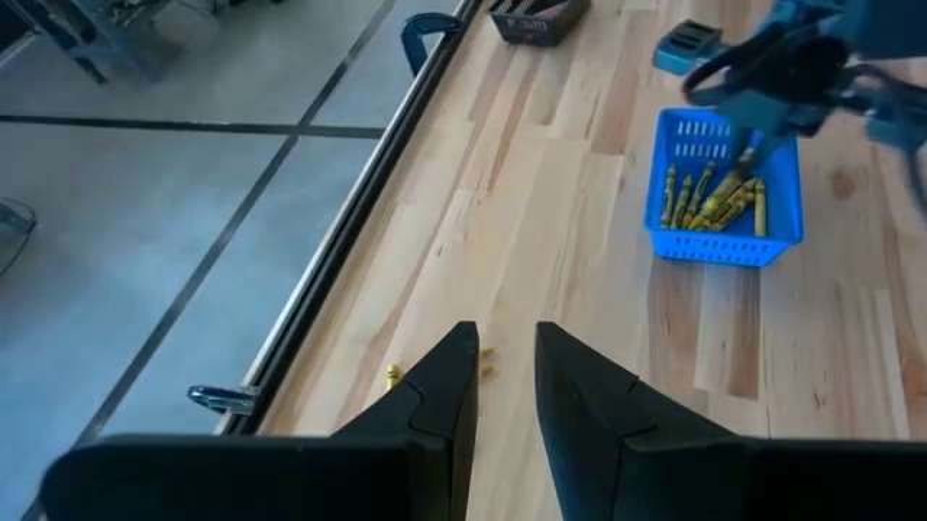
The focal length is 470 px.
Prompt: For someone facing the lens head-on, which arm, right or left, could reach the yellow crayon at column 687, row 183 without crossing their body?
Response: left

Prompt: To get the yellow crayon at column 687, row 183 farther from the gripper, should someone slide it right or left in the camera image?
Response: right

